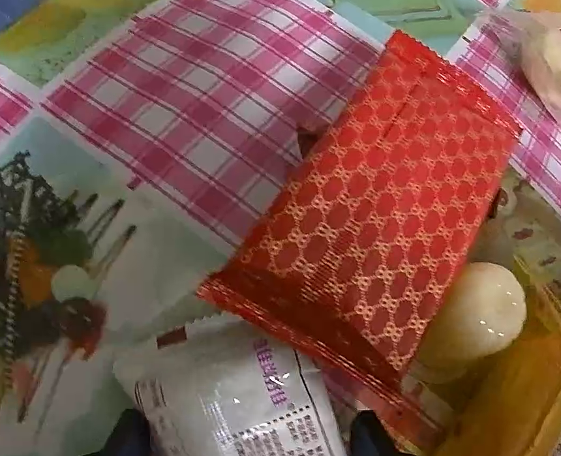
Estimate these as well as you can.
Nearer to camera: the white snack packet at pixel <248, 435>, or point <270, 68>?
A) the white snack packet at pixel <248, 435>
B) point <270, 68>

A)

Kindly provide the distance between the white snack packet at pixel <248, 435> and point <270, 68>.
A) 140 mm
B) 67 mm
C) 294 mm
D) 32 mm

A)

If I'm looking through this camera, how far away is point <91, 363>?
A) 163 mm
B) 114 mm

B)

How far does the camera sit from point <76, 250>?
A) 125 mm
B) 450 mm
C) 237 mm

A)

